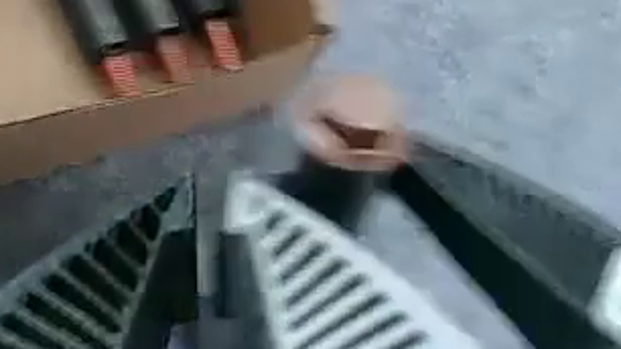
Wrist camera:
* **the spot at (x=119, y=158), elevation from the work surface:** 0 inches
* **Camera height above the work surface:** 12 inches
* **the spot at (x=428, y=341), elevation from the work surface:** 8 inches
